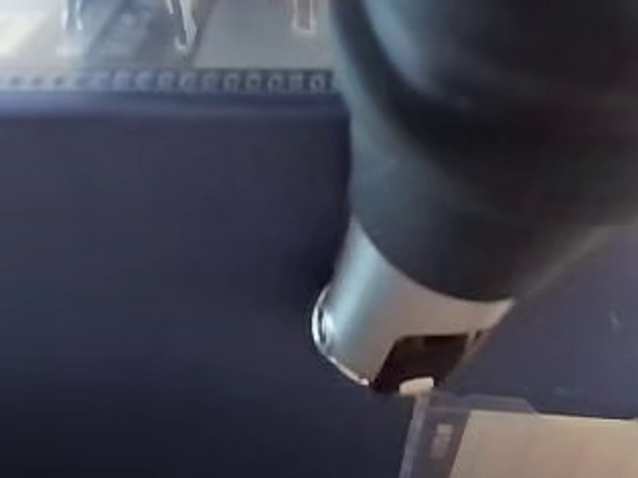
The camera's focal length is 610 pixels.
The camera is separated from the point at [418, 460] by 17 centimeters.
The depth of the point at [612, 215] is 7 centimeters.
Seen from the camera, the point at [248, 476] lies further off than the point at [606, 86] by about 13 centimeters.
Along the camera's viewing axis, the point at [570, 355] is 12 centimeters out.
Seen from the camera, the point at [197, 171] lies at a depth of 10 centimeters.
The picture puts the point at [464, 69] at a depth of 6 centimeters.
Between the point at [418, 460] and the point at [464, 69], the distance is 13 centimeters.
